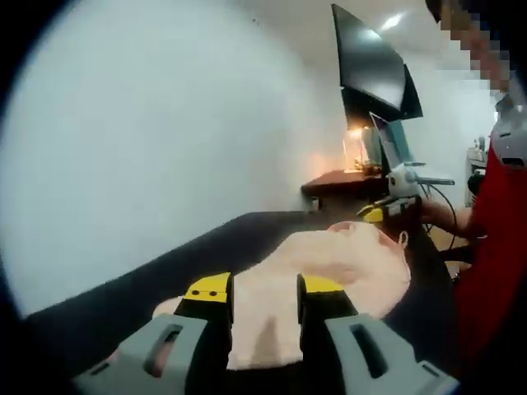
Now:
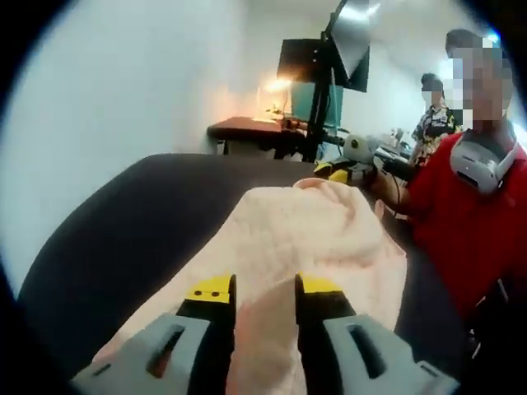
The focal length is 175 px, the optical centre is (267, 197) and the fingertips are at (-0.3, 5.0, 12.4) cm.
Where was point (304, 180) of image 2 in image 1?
[337, 224]
